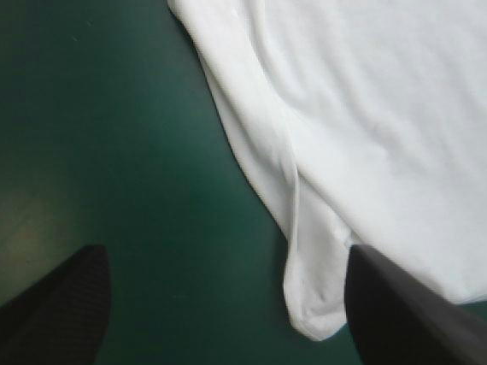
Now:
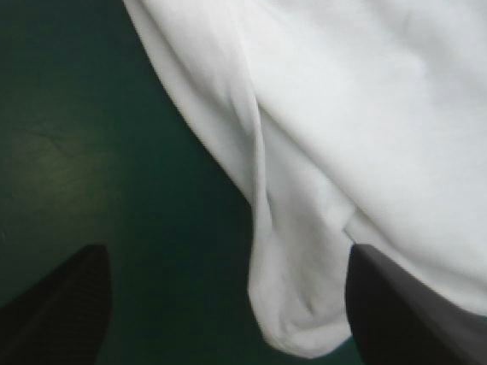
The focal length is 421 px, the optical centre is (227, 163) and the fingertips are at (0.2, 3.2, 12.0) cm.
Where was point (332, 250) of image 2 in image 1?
[338, 256]
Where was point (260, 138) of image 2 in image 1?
[296, 186]
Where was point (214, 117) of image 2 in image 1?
[266, 175]
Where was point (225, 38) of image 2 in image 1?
[280, 130]
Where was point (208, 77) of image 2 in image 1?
[268, 151]
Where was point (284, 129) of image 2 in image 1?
[309, 182]
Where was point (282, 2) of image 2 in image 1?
[306, 113]
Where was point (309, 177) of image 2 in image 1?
[324, 211]
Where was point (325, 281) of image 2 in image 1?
[333, 277]
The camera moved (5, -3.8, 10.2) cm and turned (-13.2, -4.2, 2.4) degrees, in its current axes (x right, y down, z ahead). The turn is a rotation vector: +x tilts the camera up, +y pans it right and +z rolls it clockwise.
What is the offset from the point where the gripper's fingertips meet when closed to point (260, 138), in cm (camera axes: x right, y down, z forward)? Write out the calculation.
Match in image 1: (296, 186)
Lens distortion: small
Without the rotation = (296, 186) rotated by (13.2, 4.2, -2.4) degrees = (328, 84)
Disparity in x = 328 - 260 = 68 px
Pixels from centre = 328 - 227 = 101 px
Depth = (focal length * move right - pixels from centre * move ahead) / disparity = (421 * 5 - 101 * 10.2) / 68 = (2105 - 1030.2) / 68 = 1074.8 / 68 = 15.8 cm
Right of the camera = (x - centre x) * depth / focal length = (260 - 227) * 15.8 / 421 = 1.2 cm
Down from the camera = (y - centre y) * depth / focal length = (138 - 163) * 15.8 / 421 = -0.9 cm
Offset = (right, down, depth) - fingertips = (1.2, -0.9, 15.8) - (0.2, 3.2, 12.0) = (1.0, -4.1, 3.8) cm
Between the fingers? no
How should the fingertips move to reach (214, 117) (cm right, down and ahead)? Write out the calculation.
Match in image 1: (266, 175)
Lens distortion: small
Without the rotation = (266, 175) rotated by (13.2, 4.2, -2.4) degrees = (297, 74)
Disparity in x = 297 - 214 = 83 px
Pixels from centre = 297 - 227 = 70 px
Depth = (focal length * move right - pixels from centre * move ahead) / disparity = (421 * 5 - 70 * 10.2) / 83 = (2105 - 714) / 83 = 1391 / 83 = 16.8 cm
Right of the camera = (x - centre x) * depth / focal length = (214 - 227) * 16.8 / 421 = -0.5 cm
Down from the camera = (y - centre y) * depth / focal length = (117 - 163) * 16.8 / 421 = -1.8 cm
Offset = (right, down, depth) - fingertips = (-0.5, -1.8, 16.8) - (0.2, 3.2, 12.0) = (-0.7, -5.0, 4.8) cm
Between the fingers? no
